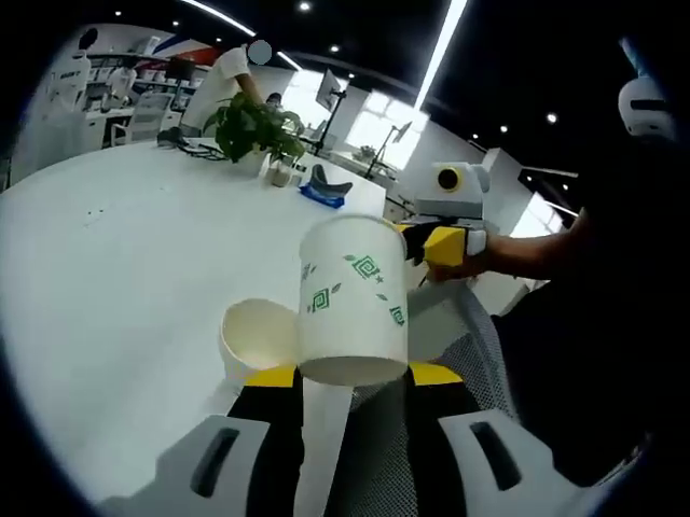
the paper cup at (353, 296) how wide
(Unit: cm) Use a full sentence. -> In reality, the paper cup at (353, 296) is 4.9 cm wide.
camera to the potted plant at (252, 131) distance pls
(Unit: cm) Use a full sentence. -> The depth of the potted plant at (252, 131) is 61.5 cm.
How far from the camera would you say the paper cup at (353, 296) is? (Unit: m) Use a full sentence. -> The paper cup at (353, 296) is at a depth of 0.092 m.
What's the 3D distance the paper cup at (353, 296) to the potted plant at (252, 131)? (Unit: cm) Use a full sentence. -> Between the paper cup at (353, 296) and the potted plant at (252, 131), the distance is 74.7 cm.
